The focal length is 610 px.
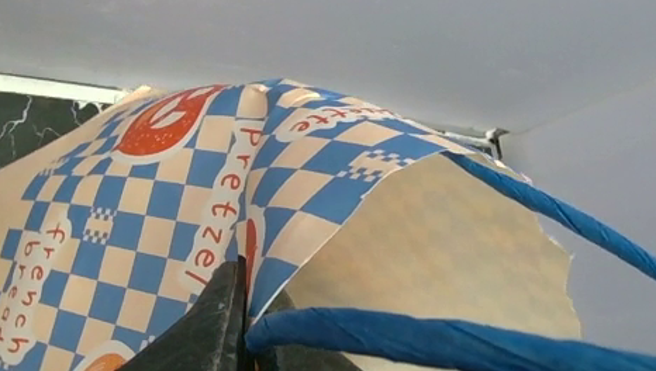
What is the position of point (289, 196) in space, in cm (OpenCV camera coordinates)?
(-0.9, 0.2, 13.3)

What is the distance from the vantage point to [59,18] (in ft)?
1.279

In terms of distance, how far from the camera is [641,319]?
2.314 ft

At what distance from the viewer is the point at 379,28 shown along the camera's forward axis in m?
0.499

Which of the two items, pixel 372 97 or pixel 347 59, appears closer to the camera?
pixel 347 59

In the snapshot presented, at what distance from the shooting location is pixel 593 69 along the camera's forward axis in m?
0.669

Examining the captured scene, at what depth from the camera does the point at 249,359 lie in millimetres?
86

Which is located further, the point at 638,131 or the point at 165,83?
the point at 638,131

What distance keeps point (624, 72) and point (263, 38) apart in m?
0.422

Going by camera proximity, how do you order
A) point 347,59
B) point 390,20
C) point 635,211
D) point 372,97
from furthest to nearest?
point 635,211 > point 372,97 > point 347,59 > point 390,20

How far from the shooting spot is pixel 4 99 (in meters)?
0.405

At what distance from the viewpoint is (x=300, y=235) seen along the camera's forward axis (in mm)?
123

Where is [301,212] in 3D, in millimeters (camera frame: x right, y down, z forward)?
(-6, 6, 128)

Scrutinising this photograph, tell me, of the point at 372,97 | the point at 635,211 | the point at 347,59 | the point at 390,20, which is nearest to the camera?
the point at 390,20

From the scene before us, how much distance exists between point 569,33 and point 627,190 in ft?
0.791

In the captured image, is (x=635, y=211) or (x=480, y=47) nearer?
(x=480, y=47)

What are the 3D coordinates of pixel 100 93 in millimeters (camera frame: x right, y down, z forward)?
(-176, -71, 455)

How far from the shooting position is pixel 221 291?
0.117 meters

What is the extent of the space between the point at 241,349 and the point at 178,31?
15.03 inches

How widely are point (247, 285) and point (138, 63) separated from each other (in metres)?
0.379

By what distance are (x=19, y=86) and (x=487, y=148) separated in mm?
558

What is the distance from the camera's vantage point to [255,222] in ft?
0.443
